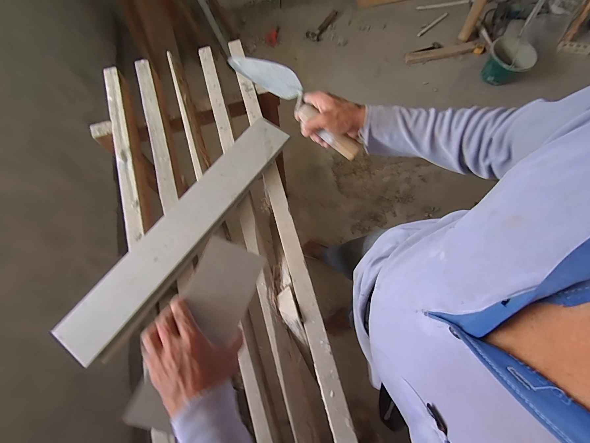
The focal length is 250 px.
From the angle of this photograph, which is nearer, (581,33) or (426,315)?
(426,315)

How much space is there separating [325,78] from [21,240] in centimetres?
195.7

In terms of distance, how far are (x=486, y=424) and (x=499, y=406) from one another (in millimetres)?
17

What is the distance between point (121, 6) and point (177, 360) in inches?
74.54

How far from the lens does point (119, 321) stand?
0.452 metres

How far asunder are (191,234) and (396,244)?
40.0 centimetres

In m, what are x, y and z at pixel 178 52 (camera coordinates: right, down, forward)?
(-0.738, -1.071, 1.578)

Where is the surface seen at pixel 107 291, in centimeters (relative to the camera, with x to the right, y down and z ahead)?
(-35.8, 13.4, 47.3)

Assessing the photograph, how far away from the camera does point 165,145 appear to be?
0.602 m

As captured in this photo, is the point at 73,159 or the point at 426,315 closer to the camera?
the point at 426,315

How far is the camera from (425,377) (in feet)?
0.781

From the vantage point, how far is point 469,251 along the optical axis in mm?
216

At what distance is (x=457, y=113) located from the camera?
372mm

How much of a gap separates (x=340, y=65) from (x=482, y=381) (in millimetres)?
2080

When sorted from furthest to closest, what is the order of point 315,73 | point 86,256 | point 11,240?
point 315,73
point 86,256
point 11,240

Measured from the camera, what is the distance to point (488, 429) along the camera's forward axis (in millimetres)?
165

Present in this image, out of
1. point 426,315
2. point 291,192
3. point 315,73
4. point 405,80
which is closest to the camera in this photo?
point 426,315

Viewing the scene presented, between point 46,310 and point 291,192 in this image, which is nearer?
point 46,310

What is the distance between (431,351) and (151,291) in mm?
468

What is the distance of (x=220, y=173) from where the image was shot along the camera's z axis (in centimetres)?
56.4

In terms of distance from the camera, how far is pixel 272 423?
0.445 metres

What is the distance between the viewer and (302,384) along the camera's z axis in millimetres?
482

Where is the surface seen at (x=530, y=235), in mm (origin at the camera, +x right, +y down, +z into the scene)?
(167, 10, 176)
